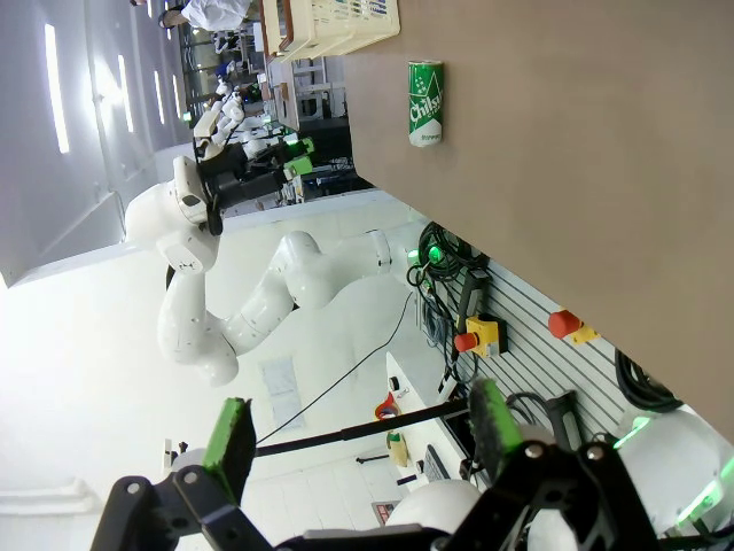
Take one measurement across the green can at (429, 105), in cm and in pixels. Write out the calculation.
Real size ~ 5.1 cm
Opposite edges: (408, 105), (442, 105)
Apparent size = 442 - 408 = 34 px
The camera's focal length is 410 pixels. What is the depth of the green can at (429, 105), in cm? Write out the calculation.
Depth = focal length * real size / apparent size = 410 * 5.1 / 34 = 61.5 cm
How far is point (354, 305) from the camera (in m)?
2.190
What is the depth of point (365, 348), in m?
2.328
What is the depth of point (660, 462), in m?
0.359
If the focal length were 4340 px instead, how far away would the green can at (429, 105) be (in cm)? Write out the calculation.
Depth = focal length * real size / apparent size = 4340 * 5.1 / 34 = 651.0 cm
